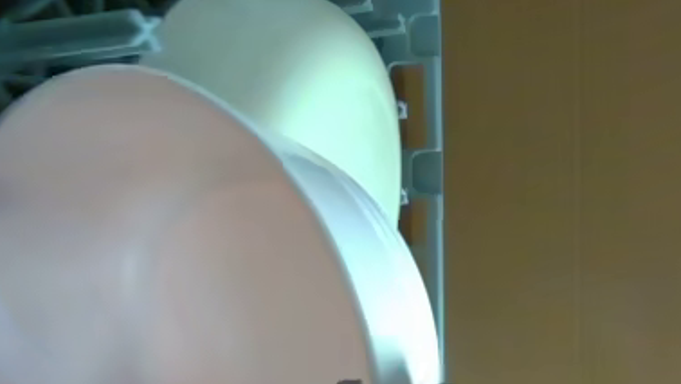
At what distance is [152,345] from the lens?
160mm

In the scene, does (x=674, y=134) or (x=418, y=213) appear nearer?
(x=418, y=213)

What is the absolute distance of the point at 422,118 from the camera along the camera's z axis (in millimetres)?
413

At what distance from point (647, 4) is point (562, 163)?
0.174 metres

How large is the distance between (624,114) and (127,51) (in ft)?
1.705

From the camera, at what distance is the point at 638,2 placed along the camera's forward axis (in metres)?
0.549

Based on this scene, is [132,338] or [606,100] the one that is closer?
[132,338]

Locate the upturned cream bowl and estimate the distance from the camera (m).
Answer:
(294, 73), 0.215 m

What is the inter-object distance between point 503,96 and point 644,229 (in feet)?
0.651

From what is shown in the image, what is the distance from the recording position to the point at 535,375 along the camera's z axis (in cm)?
62.3

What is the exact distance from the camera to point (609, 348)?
1.926 ft

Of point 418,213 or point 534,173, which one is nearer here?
point 418,213

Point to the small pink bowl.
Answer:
(128, 289)

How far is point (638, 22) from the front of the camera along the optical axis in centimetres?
55.1

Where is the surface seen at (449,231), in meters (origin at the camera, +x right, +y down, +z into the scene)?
(0.124, 0.045, 0.651)

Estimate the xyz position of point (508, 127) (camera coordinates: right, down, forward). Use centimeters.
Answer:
(18.1, -6.9, 61.3)

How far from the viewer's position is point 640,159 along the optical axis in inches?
22.02

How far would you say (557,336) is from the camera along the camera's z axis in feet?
2.001

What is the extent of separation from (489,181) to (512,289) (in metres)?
0.121
